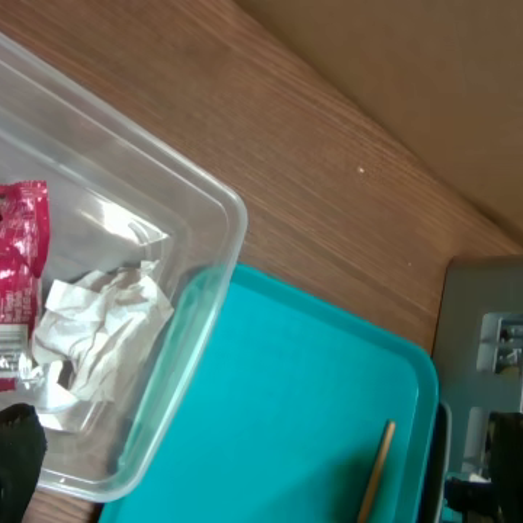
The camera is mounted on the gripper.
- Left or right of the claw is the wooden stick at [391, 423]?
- Right.
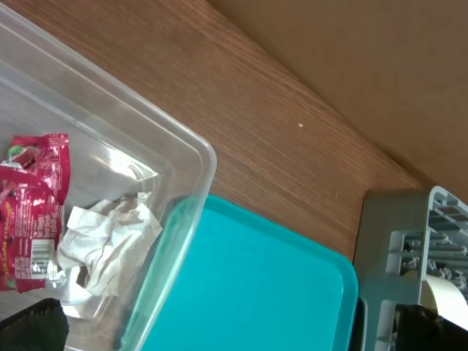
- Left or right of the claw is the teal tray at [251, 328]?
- Right.
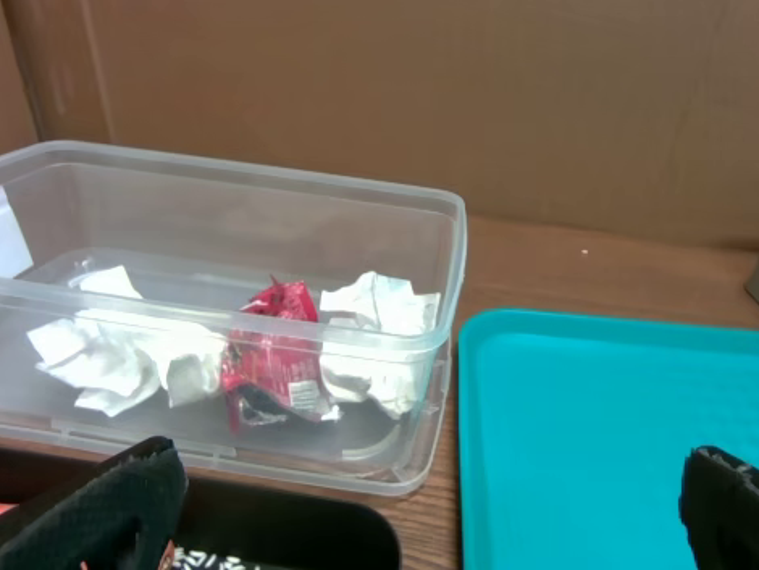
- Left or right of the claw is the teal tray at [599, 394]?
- Right.
